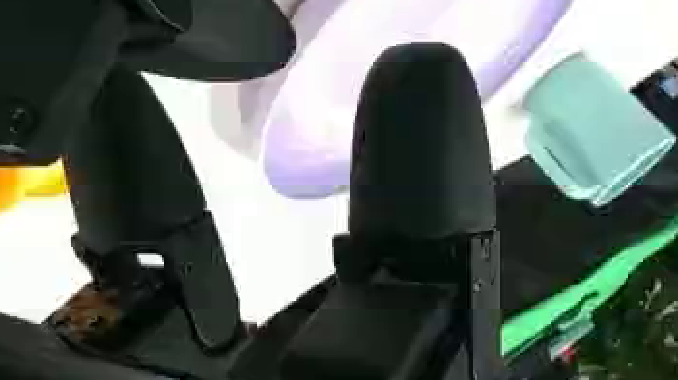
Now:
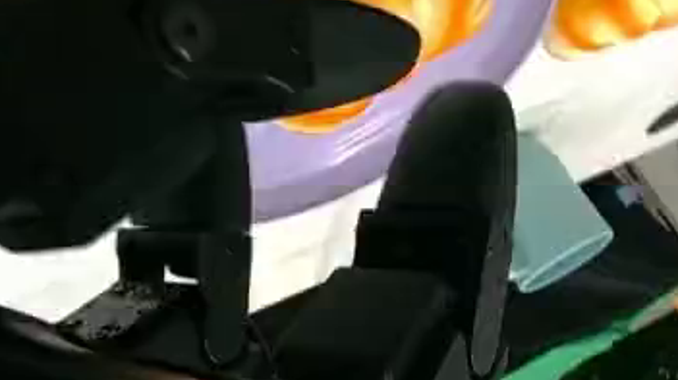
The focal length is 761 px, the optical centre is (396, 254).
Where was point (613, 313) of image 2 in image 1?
[673, 208]
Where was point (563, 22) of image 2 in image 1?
out of view
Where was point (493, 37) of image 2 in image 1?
out of view
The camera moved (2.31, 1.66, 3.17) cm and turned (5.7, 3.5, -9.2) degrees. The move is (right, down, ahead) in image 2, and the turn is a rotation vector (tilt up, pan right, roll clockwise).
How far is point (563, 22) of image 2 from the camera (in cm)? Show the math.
Match in image 1: out of view, so can't triangulate
Estimated depth ≈ 38.6 cm
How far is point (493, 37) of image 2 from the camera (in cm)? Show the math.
Match in image 1: out of view, so can't triangulate
Estimated depth ≈ 36.8 cm
